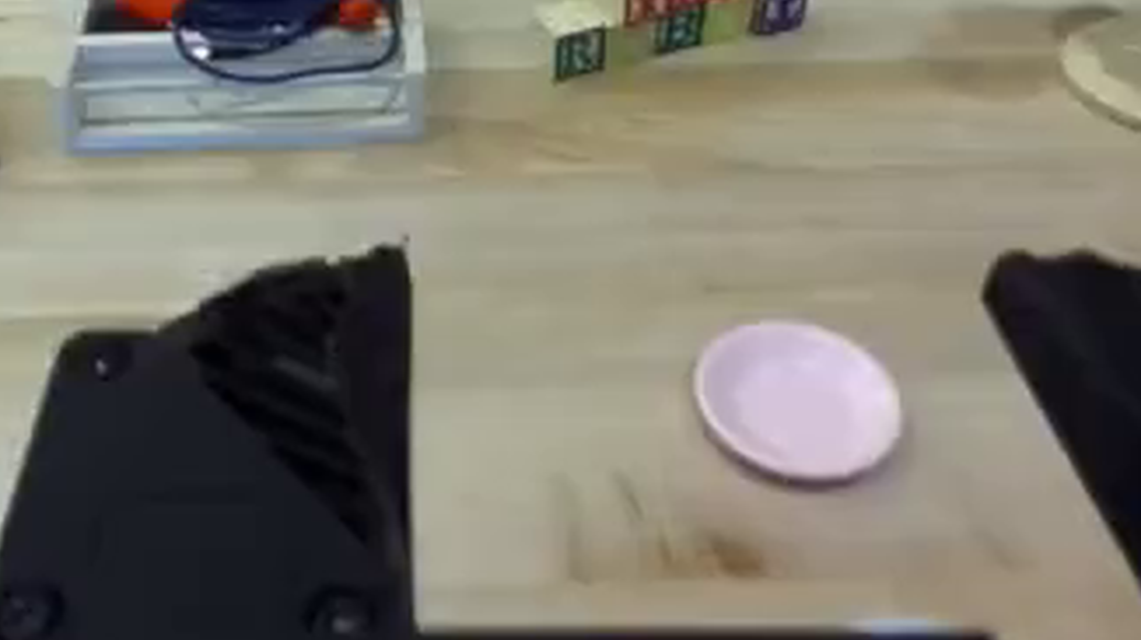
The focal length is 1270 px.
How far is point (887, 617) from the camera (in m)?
0.441
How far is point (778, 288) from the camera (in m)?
0.560
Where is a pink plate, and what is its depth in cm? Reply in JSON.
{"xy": [792, 386], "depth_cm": 51.0}
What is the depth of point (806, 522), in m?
0.470
